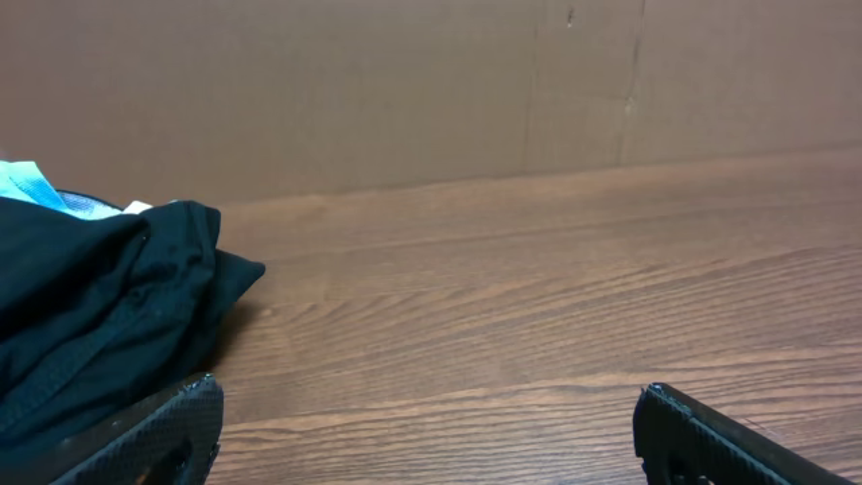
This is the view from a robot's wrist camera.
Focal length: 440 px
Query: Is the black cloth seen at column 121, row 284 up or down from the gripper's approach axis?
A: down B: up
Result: A: down
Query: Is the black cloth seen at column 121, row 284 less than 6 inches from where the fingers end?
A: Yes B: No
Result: B: No
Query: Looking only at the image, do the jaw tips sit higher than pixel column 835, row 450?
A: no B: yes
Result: B: yes
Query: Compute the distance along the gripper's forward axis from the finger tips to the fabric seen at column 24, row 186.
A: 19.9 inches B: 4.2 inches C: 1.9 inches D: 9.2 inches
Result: D: 9.2 inches
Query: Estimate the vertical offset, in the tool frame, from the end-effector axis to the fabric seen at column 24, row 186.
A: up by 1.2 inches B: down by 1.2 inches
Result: B: down by 1.2 inches
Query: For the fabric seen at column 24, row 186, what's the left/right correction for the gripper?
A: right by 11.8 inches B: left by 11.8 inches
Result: B: left by 11.8 inches
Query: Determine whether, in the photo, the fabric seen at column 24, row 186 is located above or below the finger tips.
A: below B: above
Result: B: above
